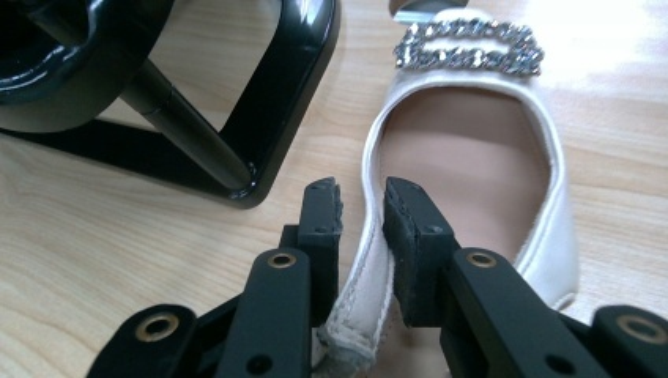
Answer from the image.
distance camera to the surface at (x=330, y=237) - 7.8 centimetres.
estimated 3D distance, the surface at (x=52, y=93) to the surface at (x=218, y=252) - 10.1 centimetres.
farther item, the surface at (x=610, y=123) vs the surface at (x=555, y=219) - The surface at (x=610, y=123).
the surface at (x=87, y=163) observed depth - 23.2 centimetres.
the surface at (x=218, y=252) distance to camera - 17.6 centimetres.
the surface at (x=610, y=123)–the surface at (x=87, y=163) distance - 30.4 centimetres.
foreground pick, the surface at (x=52, y=93) vs the surface at (x=424, y=167) - The surface at (x=52, y=93).
